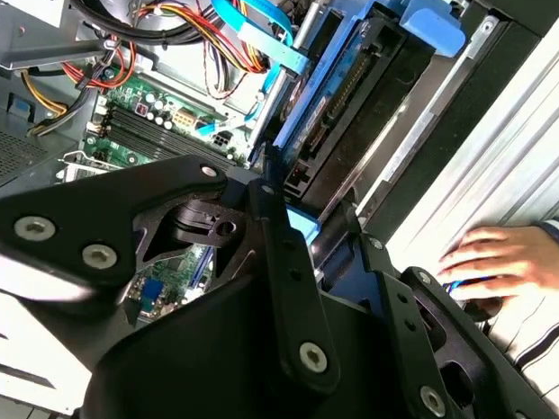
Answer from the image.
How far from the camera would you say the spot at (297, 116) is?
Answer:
I'd say 0.15 m.
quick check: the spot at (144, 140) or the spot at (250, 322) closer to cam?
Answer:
It looks like the spot at (250, 322) is nearer.
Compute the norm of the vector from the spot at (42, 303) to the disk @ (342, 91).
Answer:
My estimate is 0.11 m.
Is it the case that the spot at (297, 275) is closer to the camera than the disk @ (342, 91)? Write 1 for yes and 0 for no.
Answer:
1
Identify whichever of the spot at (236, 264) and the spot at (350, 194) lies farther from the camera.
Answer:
The spot at (350, 194) is the more distant one.
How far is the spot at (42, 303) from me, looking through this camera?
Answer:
Looks like 0.06 m.
